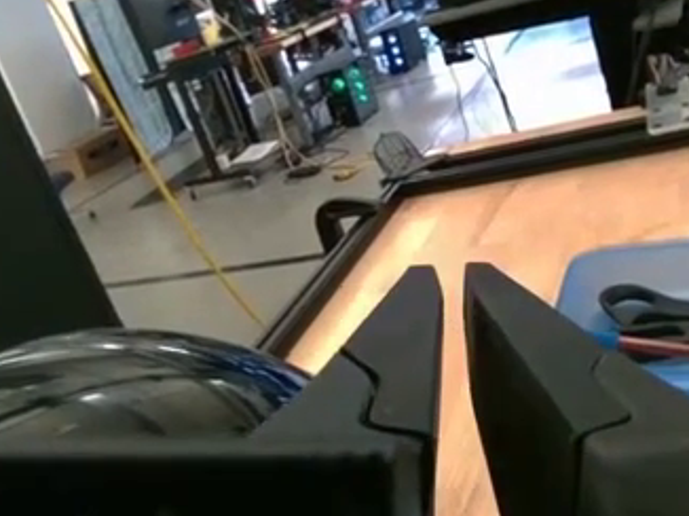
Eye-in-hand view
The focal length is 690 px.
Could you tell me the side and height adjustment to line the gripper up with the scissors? 16.2 cm right, 17.1 cm down
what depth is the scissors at 41.1 cm
